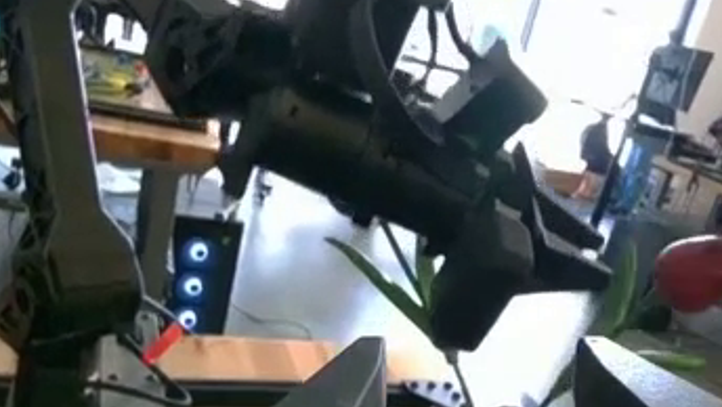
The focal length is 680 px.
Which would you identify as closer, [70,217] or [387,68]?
[387,68]

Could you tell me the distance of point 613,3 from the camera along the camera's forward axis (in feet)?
15.57

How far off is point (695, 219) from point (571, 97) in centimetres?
168.8

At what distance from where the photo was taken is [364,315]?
9.311 feet

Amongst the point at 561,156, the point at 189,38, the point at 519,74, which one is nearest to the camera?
the point at 519,74

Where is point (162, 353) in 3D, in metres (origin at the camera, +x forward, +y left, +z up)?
(0.640, 0.180, -0.139)

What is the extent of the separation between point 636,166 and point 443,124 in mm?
3756

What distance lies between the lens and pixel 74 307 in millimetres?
496

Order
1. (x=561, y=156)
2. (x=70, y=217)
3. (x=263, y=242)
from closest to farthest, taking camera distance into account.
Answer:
(x=70, y=217)
(x=263, y=242)
(x=561, y=156)

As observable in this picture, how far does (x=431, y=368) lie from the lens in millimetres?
747

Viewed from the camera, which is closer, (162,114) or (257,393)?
(257,393)

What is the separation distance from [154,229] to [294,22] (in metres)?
1.38

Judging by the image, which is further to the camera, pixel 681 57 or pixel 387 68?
pixel 681 57

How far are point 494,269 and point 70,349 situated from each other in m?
0.37

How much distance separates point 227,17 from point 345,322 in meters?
2.45

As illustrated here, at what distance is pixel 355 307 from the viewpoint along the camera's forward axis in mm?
2897

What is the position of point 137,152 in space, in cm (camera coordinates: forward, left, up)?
(147.9, 45.6, 10.3)

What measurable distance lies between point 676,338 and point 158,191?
8.867ft

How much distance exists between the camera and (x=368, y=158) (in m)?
0.34

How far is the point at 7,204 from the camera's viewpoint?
2.68 metres

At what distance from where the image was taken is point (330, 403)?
0.08 m

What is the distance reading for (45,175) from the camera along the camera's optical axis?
502 mm

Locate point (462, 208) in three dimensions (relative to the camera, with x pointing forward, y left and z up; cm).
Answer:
(34.5, -5.2, -0.3)
